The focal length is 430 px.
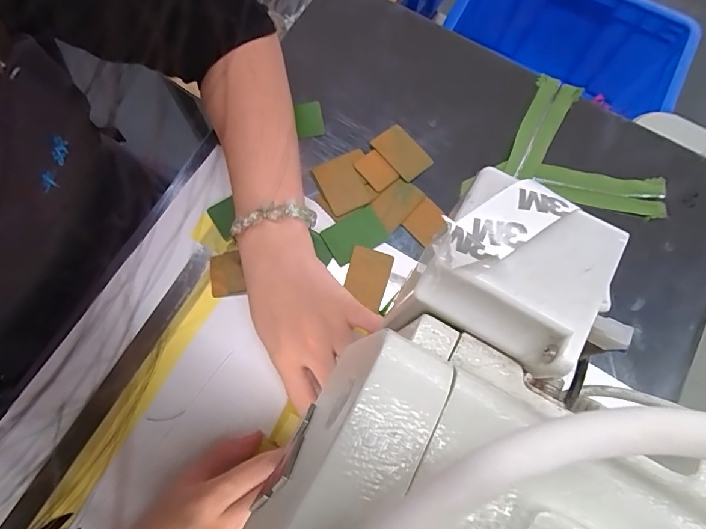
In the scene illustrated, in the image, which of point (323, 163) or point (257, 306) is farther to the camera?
point (323, 163)

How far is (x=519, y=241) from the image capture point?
11.4 cm

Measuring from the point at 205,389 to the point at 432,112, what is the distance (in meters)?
0.321

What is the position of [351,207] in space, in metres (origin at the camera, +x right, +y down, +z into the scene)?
(-0.001, -0.050, 0.380)

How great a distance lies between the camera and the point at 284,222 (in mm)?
310

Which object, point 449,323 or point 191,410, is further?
point 191,410

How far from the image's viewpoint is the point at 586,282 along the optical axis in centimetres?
11.3

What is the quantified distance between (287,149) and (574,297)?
28.1 centimetres

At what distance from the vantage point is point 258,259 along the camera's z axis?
0.311 m

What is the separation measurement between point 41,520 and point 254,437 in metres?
0.159

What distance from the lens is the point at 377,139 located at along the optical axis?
0.398 metres

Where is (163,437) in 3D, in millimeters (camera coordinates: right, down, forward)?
(-145, 132, 330)

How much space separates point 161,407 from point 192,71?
0.279 meters

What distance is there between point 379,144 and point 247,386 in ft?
0.787

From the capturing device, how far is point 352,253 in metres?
0.369

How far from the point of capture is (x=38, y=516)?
31.1 centimetres

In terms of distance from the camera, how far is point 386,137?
1.310 ft

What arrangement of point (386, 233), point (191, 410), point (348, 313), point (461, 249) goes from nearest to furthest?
point (461, 249), point (348, 313), point (191, 410), point (386, 233)

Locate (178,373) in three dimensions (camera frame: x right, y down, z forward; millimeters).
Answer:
(-141, 87, 347)

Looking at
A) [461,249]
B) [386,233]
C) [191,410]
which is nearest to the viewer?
[461,249]

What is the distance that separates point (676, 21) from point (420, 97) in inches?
21.44

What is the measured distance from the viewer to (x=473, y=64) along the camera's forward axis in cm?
42.5

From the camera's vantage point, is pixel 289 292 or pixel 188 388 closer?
pixel 289 292
